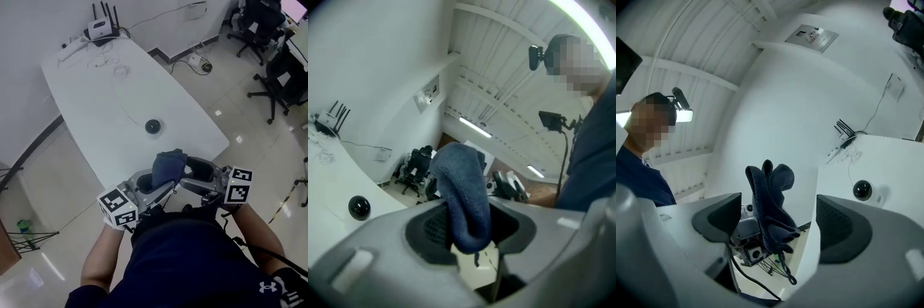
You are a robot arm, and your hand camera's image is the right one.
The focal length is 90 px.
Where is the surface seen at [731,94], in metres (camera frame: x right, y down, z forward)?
(-0.800, -1.188, 1.570)

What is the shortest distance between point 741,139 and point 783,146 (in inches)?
32.22

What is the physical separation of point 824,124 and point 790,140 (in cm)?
48.7

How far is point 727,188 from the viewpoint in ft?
7.384

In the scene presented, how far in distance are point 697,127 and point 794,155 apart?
1963 millimetres

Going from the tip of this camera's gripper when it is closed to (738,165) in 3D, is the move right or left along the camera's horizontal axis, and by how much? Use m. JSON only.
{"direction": "left", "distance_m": 0.650}

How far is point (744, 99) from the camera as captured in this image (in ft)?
4.693

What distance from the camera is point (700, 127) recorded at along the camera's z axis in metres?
1.651

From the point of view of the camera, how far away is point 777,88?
3.718 feet

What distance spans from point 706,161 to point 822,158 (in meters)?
2.921

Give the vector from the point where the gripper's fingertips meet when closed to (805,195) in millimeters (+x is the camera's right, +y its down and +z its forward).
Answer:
(538, 603, 1162)

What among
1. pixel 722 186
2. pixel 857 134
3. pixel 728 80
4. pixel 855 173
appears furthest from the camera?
pixel 722 186

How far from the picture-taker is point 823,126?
0.975 metres

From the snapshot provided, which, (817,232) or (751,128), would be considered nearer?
(817,232)

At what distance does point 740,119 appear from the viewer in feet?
5.131

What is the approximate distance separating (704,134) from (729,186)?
1367 millimetres

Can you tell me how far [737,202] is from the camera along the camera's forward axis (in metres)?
0.076

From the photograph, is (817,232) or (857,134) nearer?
(817,232)

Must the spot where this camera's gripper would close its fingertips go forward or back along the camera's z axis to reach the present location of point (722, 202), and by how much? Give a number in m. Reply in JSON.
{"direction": "back", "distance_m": 0.046}

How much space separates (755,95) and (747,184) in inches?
65.52

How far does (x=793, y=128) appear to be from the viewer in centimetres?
115.8

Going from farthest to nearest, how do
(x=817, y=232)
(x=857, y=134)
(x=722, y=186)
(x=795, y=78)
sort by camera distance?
(x=722, y=186) → (x=795, y=78) → (x=857, y=134) → (x=817, y=232)

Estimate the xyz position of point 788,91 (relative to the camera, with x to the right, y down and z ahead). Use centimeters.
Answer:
(23.6, -85.7, 106.7)

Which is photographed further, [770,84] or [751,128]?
[751,128]

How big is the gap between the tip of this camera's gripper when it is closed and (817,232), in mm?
425

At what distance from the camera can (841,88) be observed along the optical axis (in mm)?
734

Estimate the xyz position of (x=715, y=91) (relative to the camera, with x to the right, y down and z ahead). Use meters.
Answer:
(-1.023, -1.122, 1.331)
